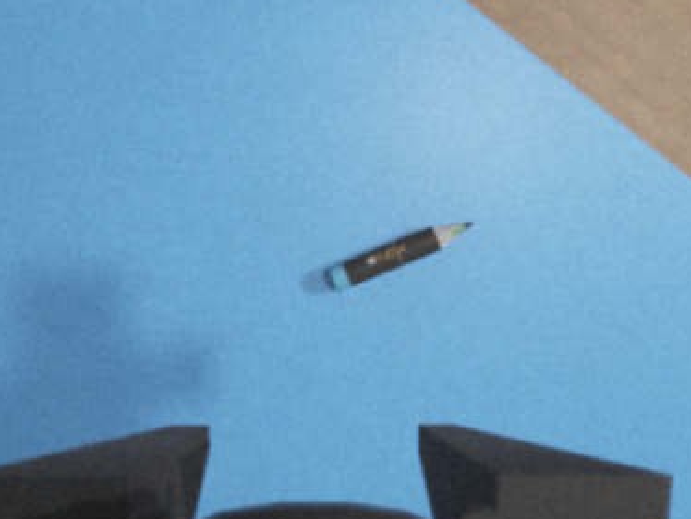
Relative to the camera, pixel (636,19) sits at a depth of 48 in.
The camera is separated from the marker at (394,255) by 15 in.
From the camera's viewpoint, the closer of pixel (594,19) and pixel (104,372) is pixel (104,372).
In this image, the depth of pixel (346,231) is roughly 16 in.
